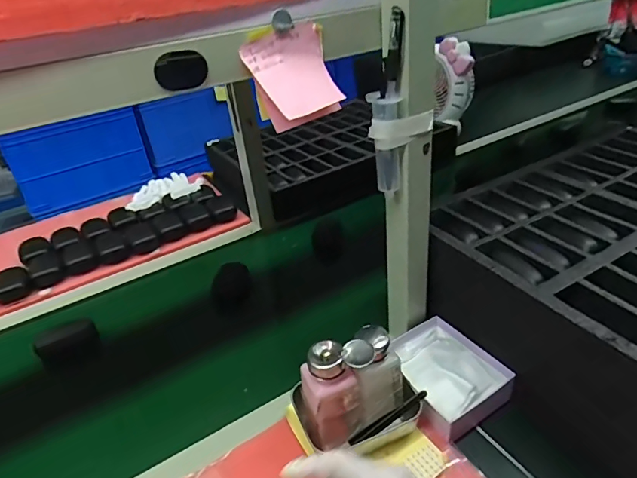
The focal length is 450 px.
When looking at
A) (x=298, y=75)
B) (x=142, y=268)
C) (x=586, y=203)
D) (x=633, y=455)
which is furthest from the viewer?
(x=142, y=268)

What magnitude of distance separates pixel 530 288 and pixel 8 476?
790 mm

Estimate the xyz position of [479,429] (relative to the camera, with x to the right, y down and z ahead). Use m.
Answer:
(0.189, 0.224, 0.527)

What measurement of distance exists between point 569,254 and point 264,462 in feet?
1.411

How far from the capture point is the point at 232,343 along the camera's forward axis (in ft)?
2.761

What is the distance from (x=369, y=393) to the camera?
1.597ft

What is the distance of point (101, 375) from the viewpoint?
77.1cm

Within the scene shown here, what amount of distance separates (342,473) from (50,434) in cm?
61.5

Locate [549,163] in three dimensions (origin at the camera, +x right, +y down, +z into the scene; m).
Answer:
(0.375, -0.122, 0.725)

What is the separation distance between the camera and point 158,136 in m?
2.252

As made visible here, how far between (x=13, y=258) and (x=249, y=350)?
1.682 ft

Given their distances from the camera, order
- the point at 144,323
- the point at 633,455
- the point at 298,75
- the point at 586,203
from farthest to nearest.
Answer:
the point at 144,323 > the point at 586,203 > the point at 633,455 > the point at 298,75

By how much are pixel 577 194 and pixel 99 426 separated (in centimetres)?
84.4

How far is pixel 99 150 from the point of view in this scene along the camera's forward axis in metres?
2.171

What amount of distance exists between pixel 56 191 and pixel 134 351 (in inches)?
67.32

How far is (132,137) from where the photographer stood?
2216 millimetres

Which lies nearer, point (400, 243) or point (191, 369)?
point (400, 243)

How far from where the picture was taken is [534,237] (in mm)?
563

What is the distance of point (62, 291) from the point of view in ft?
2.783

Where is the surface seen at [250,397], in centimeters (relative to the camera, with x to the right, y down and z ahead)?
(-12.7, 29.7, 83.6)

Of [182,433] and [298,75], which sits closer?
[298,75]

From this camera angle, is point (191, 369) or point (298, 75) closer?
point (298, 75)

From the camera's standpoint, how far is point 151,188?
1163 millimetres
